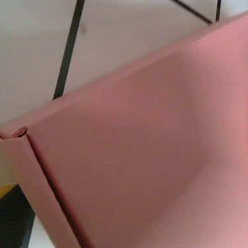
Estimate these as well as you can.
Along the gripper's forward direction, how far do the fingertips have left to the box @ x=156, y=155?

0.012 metres

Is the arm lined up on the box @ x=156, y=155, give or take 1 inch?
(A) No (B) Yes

(B)

